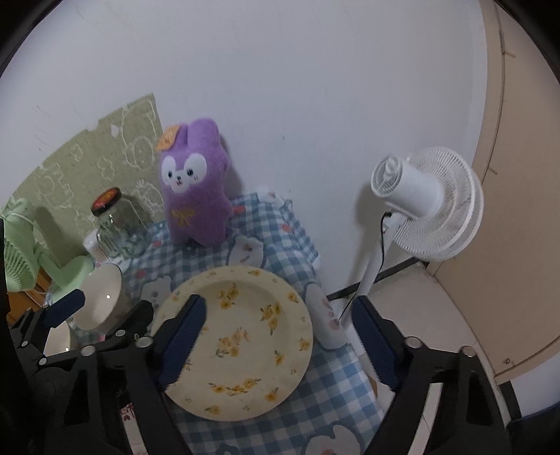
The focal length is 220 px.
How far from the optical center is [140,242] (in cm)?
37.2

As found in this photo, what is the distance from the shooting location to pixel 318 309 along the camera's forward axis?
0.872 ft

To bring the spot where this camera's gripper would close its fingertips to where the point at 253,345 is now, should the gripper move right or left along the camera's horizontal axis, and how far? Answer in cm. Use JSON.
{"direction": "left", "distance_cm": 3.1}

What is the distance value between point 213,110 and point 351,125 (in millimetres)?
307

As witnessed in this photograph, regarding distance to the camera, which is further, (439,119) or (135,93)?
(439,119)

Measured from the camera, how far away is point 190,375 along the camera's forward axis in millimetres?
206

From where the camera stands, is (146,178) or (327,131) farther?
(327,131)

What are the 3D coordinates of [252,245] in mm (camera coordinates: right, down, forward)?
(-43, 8, 356)

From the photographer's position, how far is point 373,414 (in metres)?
0.164

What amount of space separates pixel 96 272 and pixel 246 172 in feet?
1.178

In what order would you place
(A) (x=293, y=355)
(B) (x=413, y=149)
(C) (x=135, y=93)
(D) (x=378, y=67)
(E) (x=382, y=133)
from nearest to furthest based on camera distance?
1. (A) (x=293, y=355)
2. (C) (x=135, y=93)
3. (D) (x=378, y=67)
4. (E) (x=382, y=133)
5. (B) (x=413, y=149)

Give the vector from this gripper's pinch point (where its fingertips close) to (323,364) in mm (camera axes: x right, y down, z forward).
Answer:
(52, 108, 89)

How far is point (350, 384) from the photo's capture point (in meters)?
0.196

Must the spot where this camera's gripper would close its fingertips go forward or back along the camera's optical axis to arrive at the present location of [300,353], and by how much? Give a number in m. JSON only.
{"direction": "forward", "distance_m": 0.075}

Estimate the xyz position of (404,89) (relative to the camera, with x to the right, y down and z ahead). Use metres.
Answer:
(0.321, -0.388, 0.379)

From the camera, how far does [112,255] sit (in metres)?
0.388

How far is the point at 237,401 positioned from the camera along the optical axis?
6.82 inches

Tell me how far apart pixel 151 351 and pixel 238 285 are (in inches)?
8.78

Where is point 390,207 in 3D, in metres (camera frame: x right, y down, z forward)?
(0.260, -0.078, 0.449)

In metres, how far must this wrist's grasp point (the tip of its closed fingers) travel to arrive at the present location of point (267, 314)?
0.147

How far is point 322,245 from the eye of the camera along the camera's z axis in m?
0.685

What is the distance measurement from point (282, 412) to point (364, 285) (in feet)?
1.723

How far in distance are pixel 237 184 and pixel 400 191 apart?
33.5 centimetres

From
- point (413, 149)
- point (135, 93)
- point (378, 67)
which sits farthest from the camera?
point (413, 149)

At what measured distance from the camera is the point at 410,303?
94.9 centimetres

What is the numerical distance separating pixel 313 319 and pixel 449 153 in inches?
18.57
